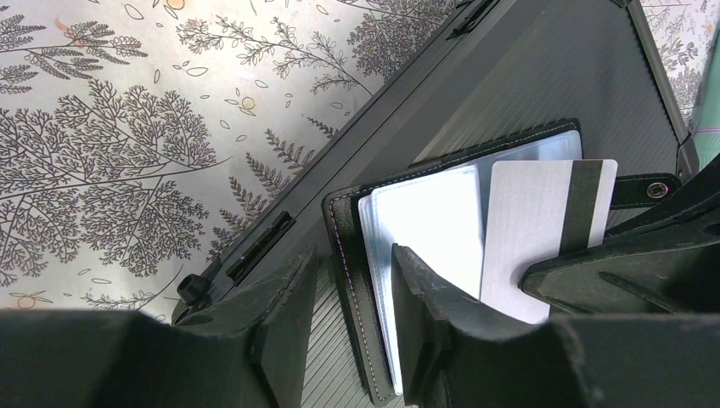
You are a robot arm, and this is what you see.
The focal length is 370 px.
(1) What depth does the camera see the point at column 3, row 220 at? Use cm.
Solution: 17.7
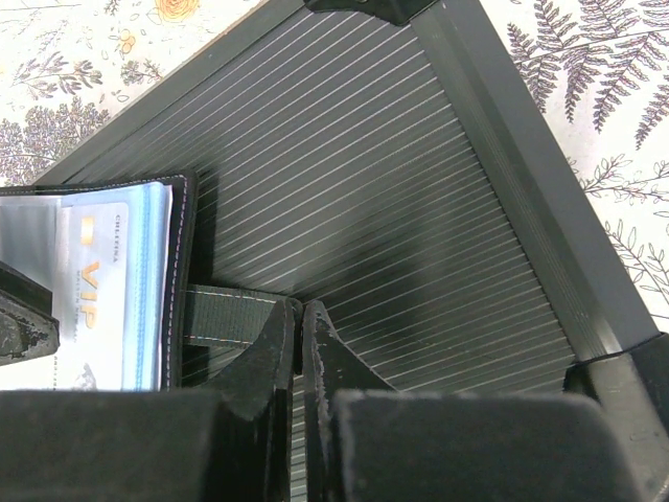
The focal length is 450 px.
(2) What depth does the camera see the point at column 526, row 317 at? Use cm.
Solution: 13.2
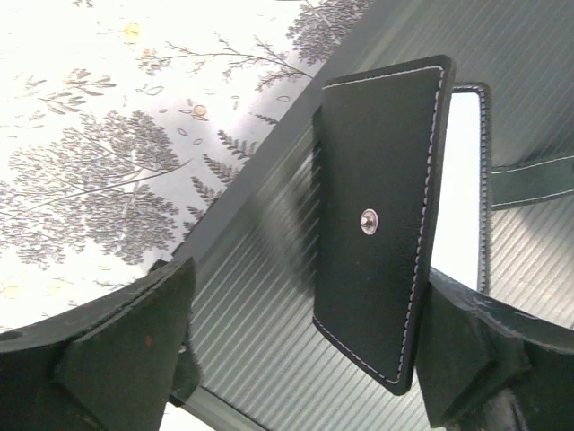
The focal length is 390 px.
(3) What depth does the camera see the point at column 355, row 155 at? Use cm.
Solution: 14.4
